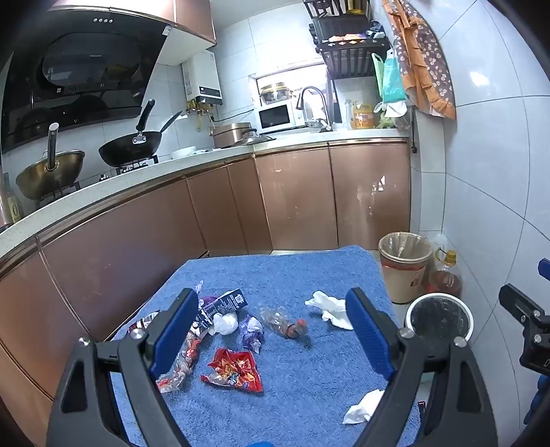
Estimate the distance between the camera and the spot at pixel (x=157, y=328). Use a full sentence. The spot at pixel (x=157, y=328) lies at roughly 7.0 cm from the camera.
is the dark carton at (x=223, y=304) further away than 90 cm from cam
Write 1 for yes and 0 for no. 0
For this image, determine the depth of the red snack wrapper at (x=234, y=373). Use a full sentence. The red snack wrapper at (x=234, y=373) sits 24.9 cm from the camera.
